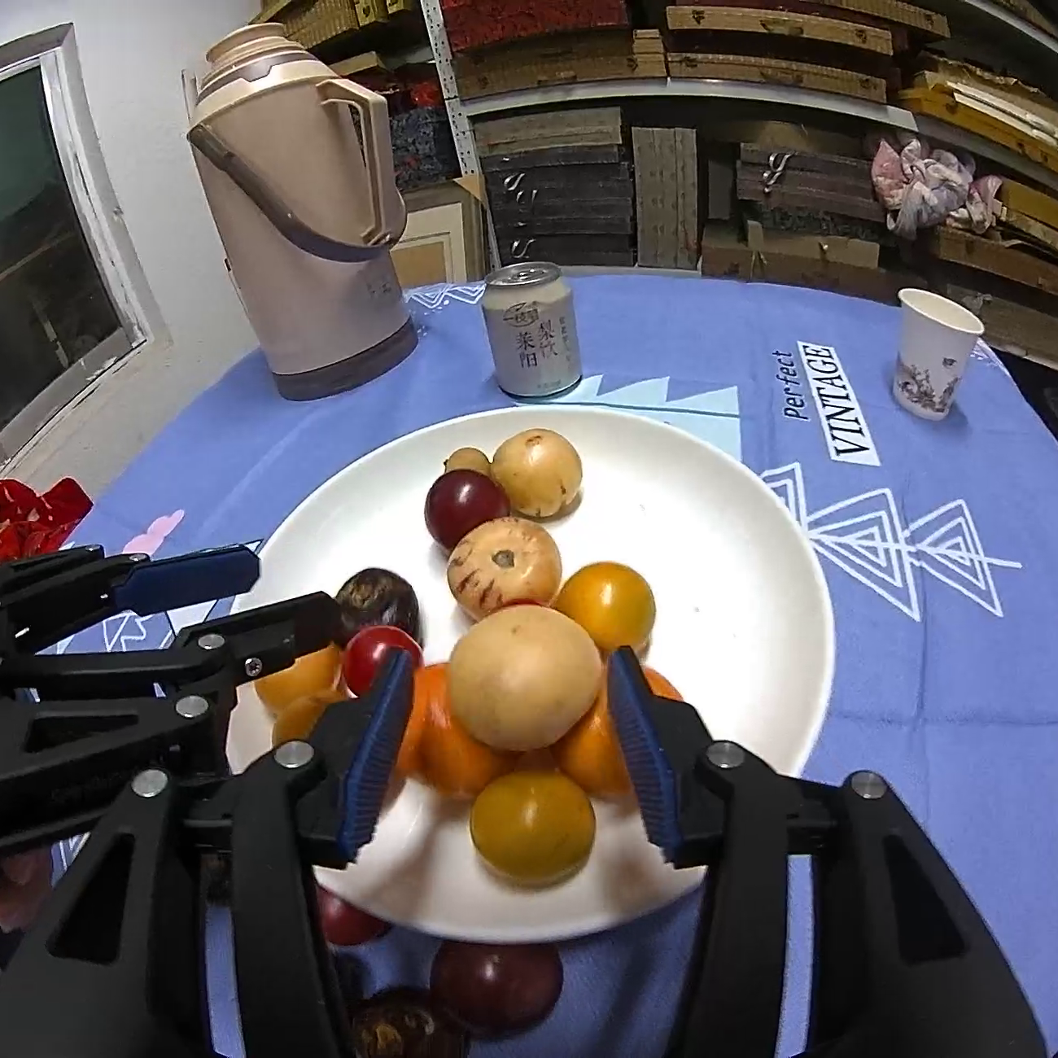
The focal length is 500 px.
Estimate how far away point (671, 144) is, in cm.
88.8
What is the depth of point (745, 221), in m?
0.97
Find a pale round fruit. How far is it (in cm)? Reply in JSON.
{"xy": [525, 680], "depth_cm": 12.4}
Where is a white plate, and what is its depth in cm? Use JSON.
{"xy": [745, 570], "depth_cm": 20.3}
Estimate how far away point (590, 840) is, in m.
0.13
